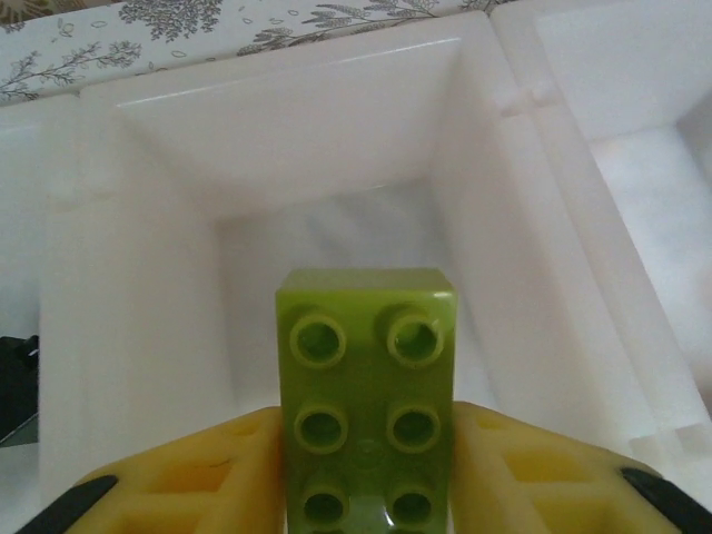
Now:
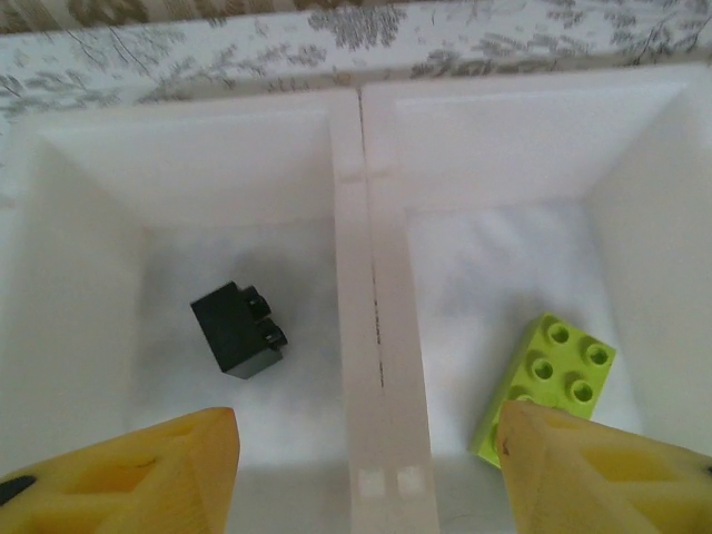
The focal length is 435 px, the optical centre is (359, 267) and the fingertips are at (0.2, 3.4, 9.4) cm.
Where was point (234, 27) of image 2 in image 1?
[34, 29]
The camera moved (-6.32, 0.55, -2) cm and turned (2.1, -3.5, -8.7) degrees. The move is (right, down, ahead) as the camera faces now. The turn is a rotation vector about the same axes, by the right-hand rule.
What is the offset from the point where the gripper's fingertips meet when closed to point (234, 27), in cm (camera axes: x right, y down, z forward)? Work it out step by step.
In image 1: (34, 29)
Lens distortion: small
With the camera's turn undone = (34, 29) rotated by (-2.1, 3.5, 8.7) degrees = (115, 17)
Parallax in x = 115 - 234 = -119 px
Pixels from centre = 115 - 359 = -244 px
Depth = (focal length * move right - pixels from centre * move ahead) / parallax = (435 * (-6.32) - (-244) * (-2)) / (-119) = (-2749.2 - 488) / (-119) = -3237.2 / (-119) = 27.2 cm
Right of the camera ≈ -8.0 cm
Down from the camera ≈ -15.2 cm
From the fingertips = (right, down, depth) - fingertips = (-8.0, -15.2, 27.2) - (0.2, 3.4, 9.4) = (-8.2, -18.6, 17.8) cm
Between the fingers? no
